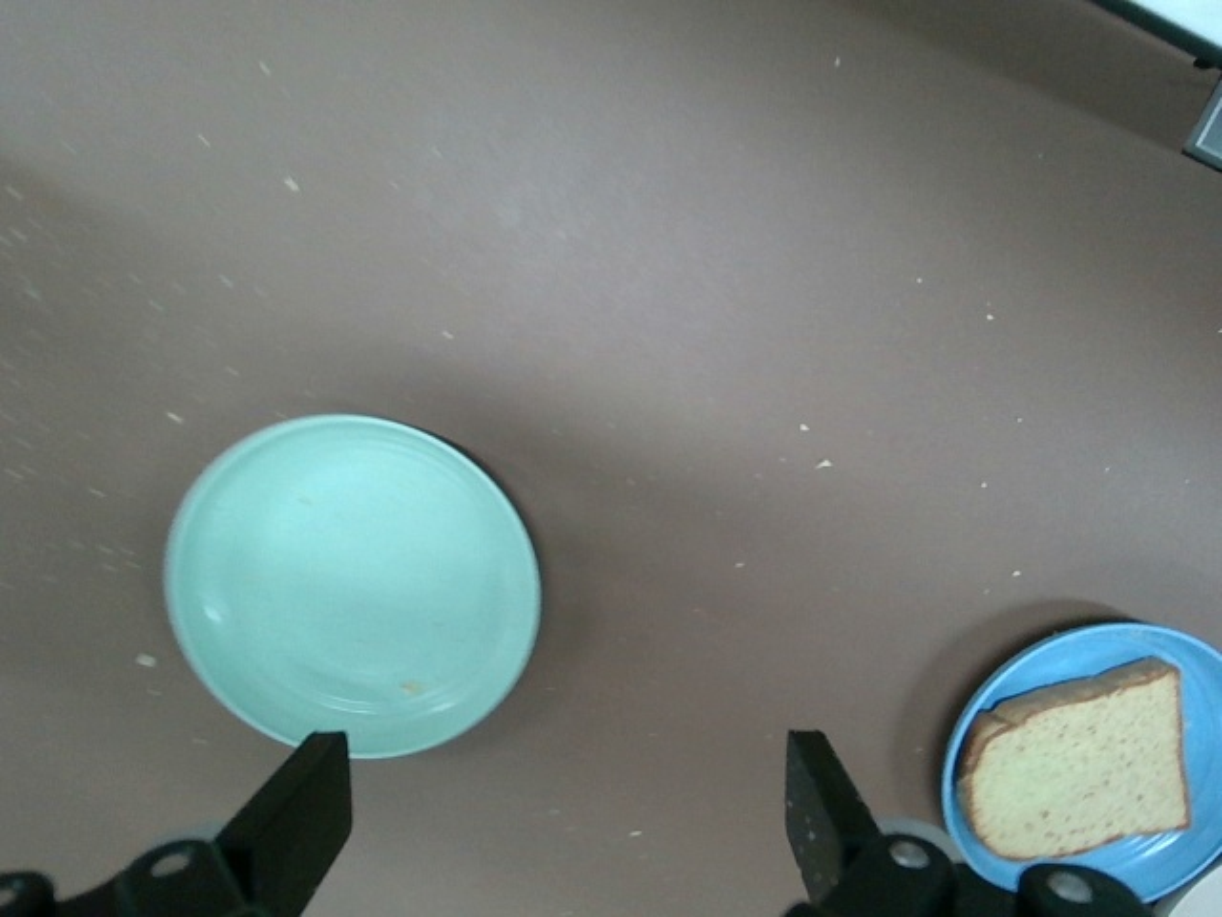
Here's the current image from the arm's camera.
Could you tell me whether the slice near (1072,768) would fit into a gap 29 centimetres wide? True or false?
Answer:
True.
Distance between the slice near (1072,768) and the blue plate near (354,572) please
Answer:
Approx. 44.5 centimetres.
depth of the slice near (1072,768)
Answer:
Approx. 44.7 centimetres.
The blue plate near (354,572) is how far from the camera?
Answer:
Approx. 42.0 centimetres.
